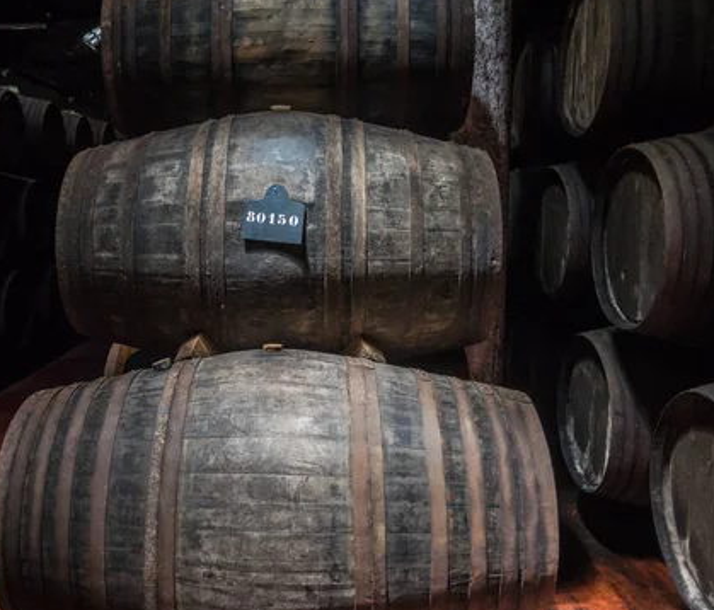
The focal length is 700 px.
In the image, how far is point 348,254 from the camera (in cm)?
203

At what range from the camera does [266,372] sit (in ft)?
6.14

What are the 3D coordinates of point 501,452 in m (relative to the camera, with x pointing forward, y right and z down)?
(1.87, 0.38, 0.39)

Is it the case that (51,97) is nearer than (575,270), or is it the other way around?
(575,270)

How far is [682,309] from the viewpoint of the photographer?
7.60ft

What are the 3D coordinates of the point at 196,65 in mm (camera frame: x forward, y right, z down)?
(2322, -543, -812)

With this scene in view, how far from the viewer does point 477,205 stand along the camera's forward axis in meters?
2.22

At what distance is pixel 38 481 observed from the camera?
6.05 ft

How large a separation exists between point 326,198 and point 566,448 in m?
1.98

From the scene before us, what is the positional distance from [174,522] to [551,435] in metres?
2.69

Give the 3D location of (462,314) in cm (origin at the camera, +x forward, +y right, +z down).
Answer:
(224, 34, 3)

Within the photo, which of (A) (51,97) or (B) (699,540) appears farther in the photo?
(A) (51,97)

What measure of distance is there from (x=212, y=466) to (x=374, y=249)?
2.49ft

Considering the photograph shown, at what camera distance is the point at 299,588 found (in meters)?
1.65

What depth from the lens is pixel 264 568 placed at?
5.42 ft

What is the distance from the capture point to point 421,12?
2.35 m

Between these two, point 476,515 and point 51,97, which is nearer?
point 476,515

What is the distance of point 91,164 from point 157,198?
395 millimetres

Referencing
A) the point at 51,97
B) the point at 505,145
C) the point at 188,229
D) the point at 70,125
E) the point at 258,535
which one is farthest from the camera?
the point at 51,97

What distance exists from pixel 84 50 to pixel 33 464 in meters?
8.10

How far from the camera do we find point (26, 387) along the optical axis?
5500 mm

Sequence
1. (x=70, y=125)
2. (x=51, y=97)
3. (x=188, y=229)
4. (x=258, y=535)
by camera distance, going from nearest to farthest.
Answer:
1. (x=258, y=535)
2. (x=188, y=229)
3. (x=70, y=125)
4. (x=51, y=97)

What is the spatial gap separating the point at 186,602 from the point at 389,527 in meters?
0.51
